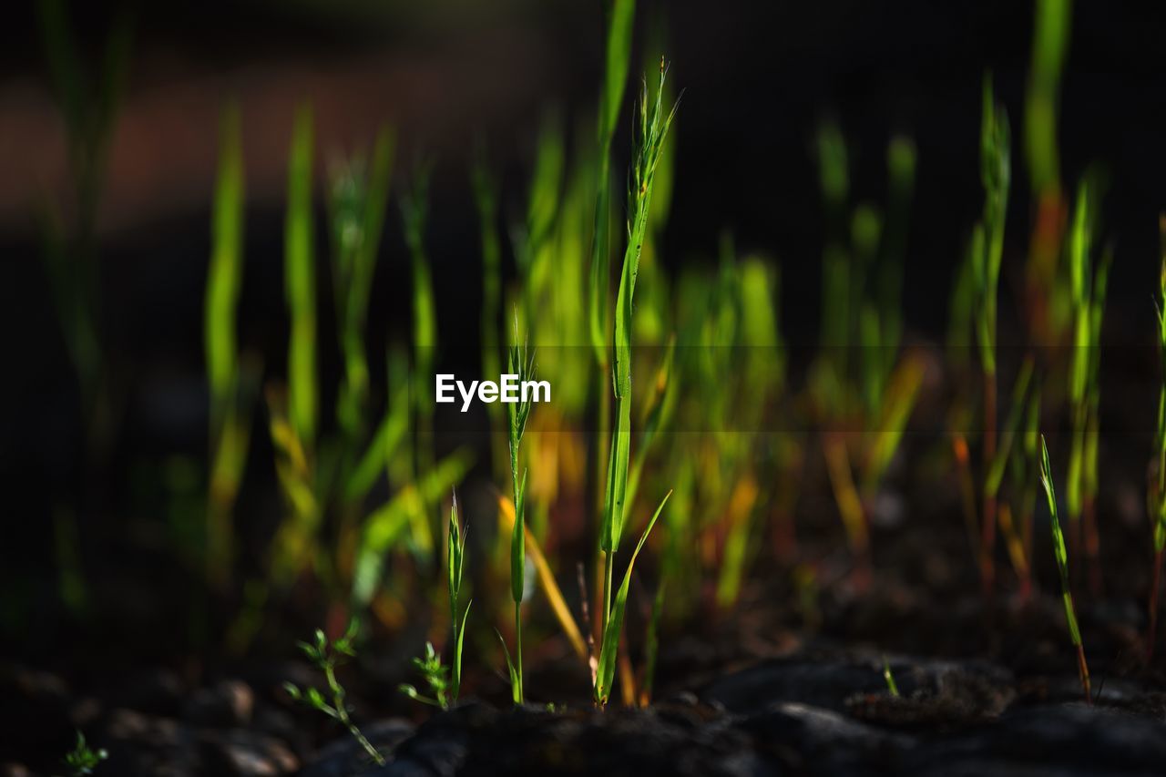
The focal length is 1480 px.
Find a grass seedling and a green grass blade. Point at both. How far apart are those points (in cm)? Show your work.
Grass seedling: pixel (623, 316), depth ≈ 25.5 cm
Green grass blade: pixel (300, 281), depth ≈ 36.1 cm
Offset across the image ≈ 7.7 cm
Depth offset = 36.1 − 25.5 = 10.6 cm
Distance = √(offset across the image² + depth offset²) = √(7.7² + 10.6²) = 13.1 cm
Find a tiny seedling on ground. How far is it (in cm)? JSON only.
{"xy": [1064, 568], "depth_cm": 26.4}
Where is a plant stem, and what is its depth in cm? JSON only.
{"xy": [989, 498], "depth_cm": 30.6}
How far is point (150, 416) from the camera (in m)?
0.526
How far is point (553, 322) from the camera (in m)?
0.381
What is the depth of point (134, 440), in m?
0.516
